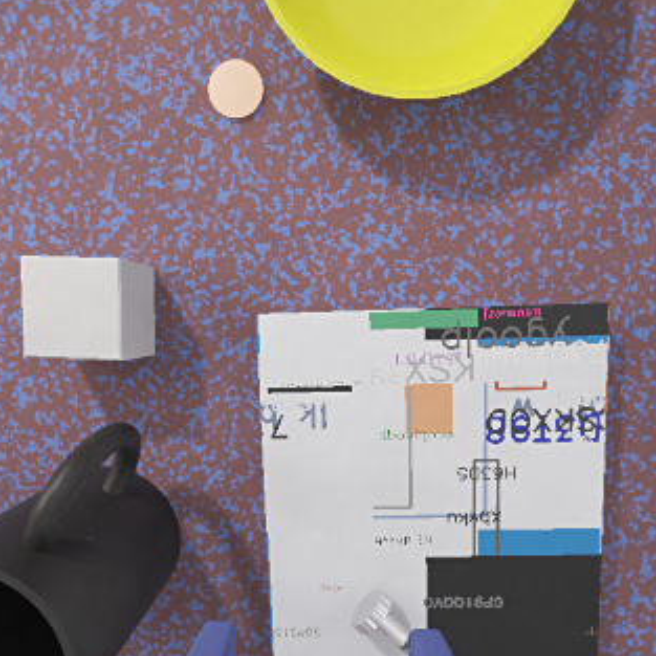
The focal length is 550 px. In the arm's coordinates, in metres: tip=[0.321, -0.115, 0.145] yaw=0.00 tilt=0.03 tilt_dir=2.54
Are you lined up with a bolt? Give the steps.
Bolt: at (378, 617)
Spot straight below the gripper: (332, 508)
Offset right in the image: about 0.020 m
Offset up in the image: about -0.039 m
Image right, in the arm's axes = (cos(yaw), sin(yaw)) = (cos(0.00), sin(0.00)) = (1.000, 0.000)
Image up, in the arm's axes = (-sin(yaw), cos(yaw)) = (0.000, 1.000)
Move = offset right * image right + offset up * image up = 0.020 * (1.000, 0.000) + (-0.039) * (0.000, 1.000) = (0.020, -0.039) m
Goal = tip + move = (0.321, -0.115) + (0.020, -0.039) = (0.341, -0.154) m
Distance to move = sqrt(0.020^2 + (-0.039)^2) = 0.044 m
Lined up (within 0.02 m)? 0.044 >= 0.02, so no
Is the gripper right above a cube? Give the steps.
Cube: at (86, 309)
Spot straight below the gripper: (332, 508)
Offset right in the image: about -0.095 m
Offset up in the image: about 0.082 m
Image right, in the arm's axes = (cos(yaw), sin(yaw)) = (cos(0.00), sin(0.00)) = (1.000, 0.000)
Image up, in the arm's axes = (-sin(yaw), cos(yaw)) = (0.000, 1.000)
Move = offset right * image right + offset up * image up = -0.095 * (1.000, 0.000) + 0.082 * (0.000, 1.000) = (-0.095, 0.082) m
Goal = tip + move = (0.321, -0.115) + (-0.095, 0.082) = (0.226, -0.033) m
Distance to move = sqrt((-0.095)^2 + 0.082^2) = 0.125 m
Lined up (within 0.02 m)? 0.125 >= 0.02, so no
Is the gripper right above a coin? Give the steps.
Coin: at (235, 89)
Spot straight below the gripper: (332, 508)
Offset right in the image: about -0.046 m
Offset up in the image: about 0.175 m
Image right, in the arm's axes = (cos(yaw), sin(yaw)) = (cos(0.00), sin(0.00)) = (1.000, 0.000)
Image up, in the arm's axes = (-sin(yaw), cos(yaw)) = (0.000, 1.000)
Move = offset right * image right + offset up * image up = -0.046 * (1.000, 0.000) + 0.175 * (0.000, 1.000) = (-0.046, 0.175) m
Goal = tip + move = (0.321, -0.115) + (-0.046, 0.175) = (0.275, 0.060) m
Distance to move = sqrt((-0.046)^2 + 0.175^2) = 0.181 m
Lined up (within 0.02 m)? 0.181 >= 0.02, so no
